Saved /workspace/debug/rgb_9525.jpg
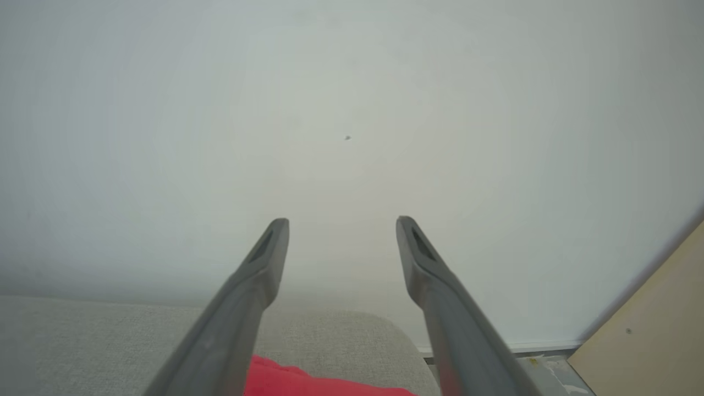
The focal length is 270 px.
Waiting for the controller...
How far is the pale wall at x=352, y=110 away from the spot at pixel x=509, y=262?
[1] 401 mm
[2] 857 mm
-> [1] 401 mm
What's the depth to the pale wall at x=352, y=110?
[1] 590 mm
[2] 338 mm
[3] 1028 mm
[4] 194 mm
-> [2] 338 mm
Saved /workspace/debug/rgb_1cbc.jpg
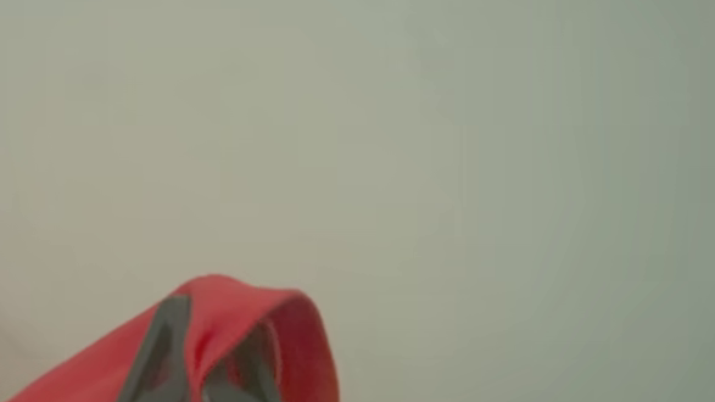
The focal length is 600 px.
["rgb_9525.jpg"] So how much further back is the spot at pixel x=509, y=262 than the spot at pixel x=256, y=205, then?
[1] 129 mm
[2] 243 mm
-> [1] 129 mm
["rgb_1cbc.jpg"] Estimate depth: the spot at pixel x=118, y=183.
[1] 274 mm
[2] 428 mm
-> [1] 274 mm
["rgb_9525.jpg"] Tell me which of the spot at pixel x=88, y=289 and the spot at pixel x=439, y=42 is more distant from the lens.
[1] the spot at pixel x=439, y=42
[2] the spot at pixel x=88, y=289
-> [2] the spot at pixel x=88, y=289
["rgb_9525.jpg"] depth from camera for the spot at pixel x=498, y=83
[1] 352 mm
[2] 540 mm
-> [1] 352 mm
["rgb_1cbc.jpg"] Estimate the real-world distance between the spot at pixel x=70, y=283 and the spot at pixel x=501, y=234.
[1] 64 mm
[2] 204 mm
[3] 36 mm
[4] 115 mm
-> [2] 204 mm
